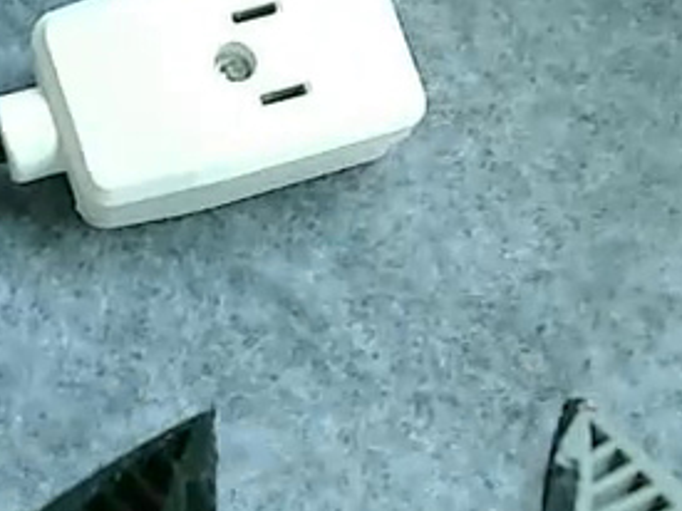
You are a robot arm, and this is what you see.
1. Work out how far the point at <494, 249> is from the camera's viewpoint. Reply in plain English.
Along the camera's viewing axis, the point at <494, 249> is 17.7 cm out.
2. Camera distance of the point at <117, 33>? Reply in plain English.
The camera is separated from the point at <117, 33> by 15.0 cm.
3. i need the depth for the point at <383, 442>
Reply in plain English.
Along the camera's viewing axis, the point at <383, 442> is 16.5 cm out.
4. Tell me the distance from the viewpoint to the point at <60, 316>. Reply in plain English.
In this image, the depth of the point at <60, 316> is roughly 15.7 cm.
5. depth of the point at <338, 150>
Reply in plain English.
The point at <338, 150> lies at roughly 15.6 cm from the camera.
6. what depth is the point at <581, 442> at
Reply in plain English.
The point at <581, 442> lies at roughly 11.6 cm from the camera.
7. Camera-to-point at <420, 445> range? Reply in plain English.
The point at <420, 445> has a depth from the camera of 16.6 cm.
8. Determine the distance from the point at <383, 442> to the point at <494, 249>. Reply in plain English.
Measured in 3D, the distance from the point at <383, 442> to the point at <494, 249> is 3.6 cm.
